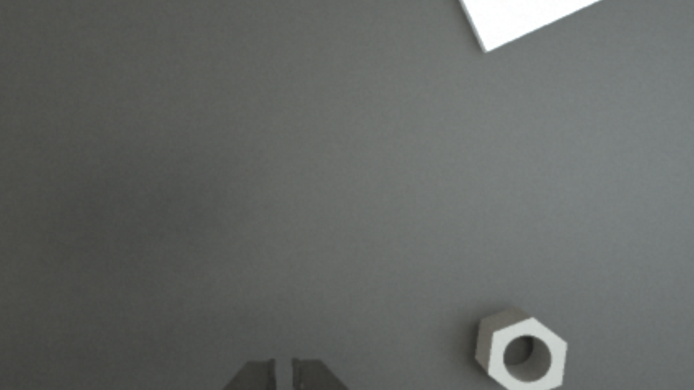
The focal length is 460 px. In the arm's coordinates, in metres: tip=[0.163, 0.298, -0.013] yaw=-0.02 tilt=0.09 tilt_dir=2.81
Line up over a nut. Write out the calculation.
Nut: at (532, 369)
Spot straight below the gripper: (297, 299)
Offset right in the picture ≈ 0.088 m
Offset up in the picture ≈ -0.024 m
Picture right, in the arm's axes = (cos(yaw), sin(yaw)) = (cos(-0.02), sin(-0.02)) = (1.000, -0.020)
Picture up, in the arm's axes = (-sin(yaw), cos(yaw)) = (0.020, 1.000)
Move = offset right × picture right + offset up × picture up = 0.088 × (1.000, -0.020) + (-0.024) × (0.020, 1.000) = (0.088, -0.026) m
New position = tip + move = (0.163, 0.298) + (0.088, -0.026) = (0.251, 0.272) m
Length of the move = √(0.088² + (-0.026)²) = 0.092 m
Lined up already (within 0.02 m)? 0.092 ≥ 0.02, so no
